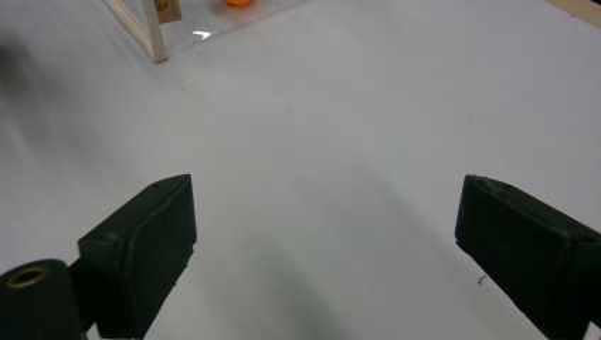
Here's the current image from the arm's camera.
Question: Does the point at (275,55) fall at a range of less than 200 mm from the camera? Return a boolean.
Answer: false

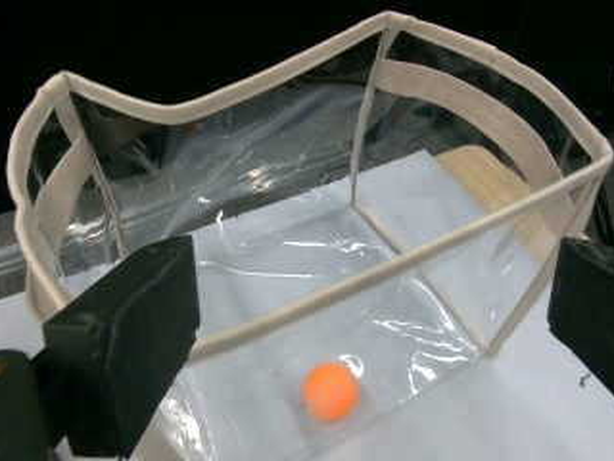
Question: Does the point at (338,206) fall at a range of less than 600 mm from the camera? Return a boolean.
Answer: true

